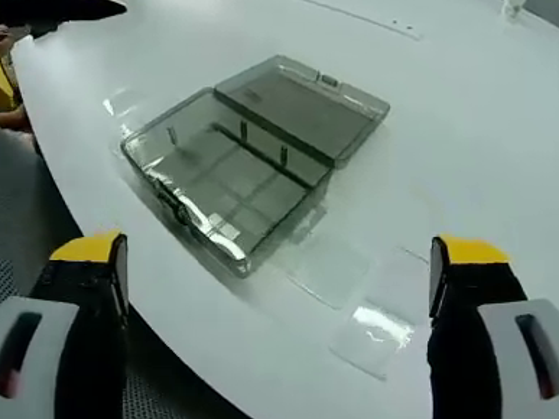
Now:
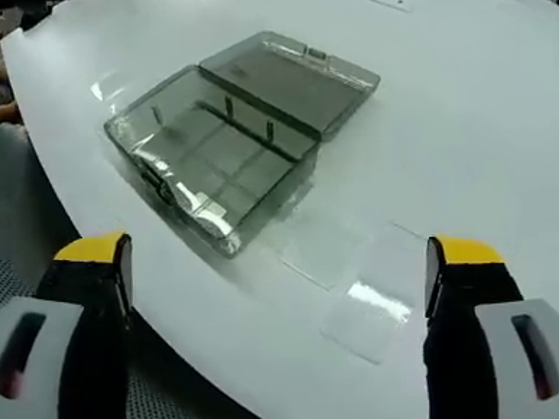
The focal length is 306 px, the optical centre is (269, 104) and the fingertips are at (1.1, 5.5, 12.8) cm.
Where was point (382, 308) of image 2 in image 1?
[387, 330]
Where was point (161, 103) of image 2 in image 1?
[176, 124]
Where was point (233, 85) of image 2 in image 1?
[248, 110]
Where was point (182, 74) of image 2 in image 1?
[198, 96]
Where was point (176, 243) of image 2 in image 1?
[190, 261]
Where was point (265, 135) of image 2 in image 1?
[278, 159]
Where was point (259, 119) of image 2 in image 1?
[273, 143]
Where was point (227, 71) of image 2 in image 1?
[241, 94]
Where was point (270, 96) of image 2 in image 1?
[284, 121]
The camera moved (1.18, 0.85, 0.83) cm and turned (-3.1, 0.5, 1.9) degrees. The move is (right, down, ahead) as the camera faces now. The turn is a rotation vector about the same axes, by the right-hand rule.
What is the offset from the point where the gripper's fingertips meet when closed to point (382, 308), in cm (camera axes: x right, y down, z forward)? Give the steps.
In image 1: (387, 330)
Lens distortion: too large to triangulate
Estimated depth ≈ 17.2 cm
Right of the camera ≈ 8.1 cm
Down from the camera ≈ 14.7 cm
From the fingertips = (right, down, depth) - fingertips = (8.1, 14.7, 17.2) - (1.1, 5.5, 12.8) = (7.0, 9.2, 4.4) cm
Is that point where the fingertips would close? no
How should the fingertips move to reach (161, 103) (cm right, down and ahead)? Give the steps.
In image 1: (176, 124)
Lens distortion: too large to triangulate
Estimated depth ≈ 29.9 cm
Right of the camera ≈ -11.1 cm
Down from the camera ≈ -0.1 cm
From the fingertips = (right, down, depth) - fingertips = (-11.1, -0.1, 29.9) - (1.1, 5.5, 12.8) = (-12.2, -5.6, 17.1) cm
Is that point where the fingertips would close? no
